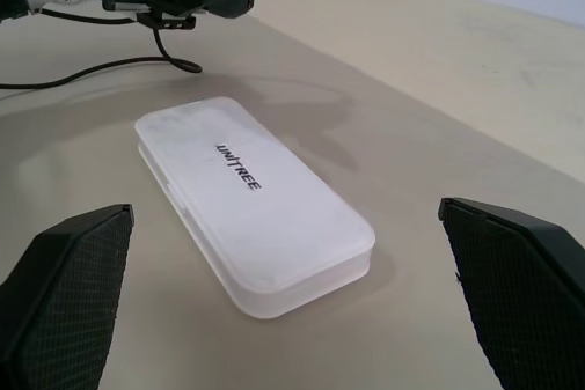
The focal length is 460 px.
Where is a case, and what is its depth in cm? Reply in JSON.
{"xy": [253, 200], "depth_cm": 29.1}
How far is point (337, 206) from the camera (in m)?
0.29
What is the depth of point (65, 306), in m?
0.07
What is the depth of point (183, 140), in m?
0.35
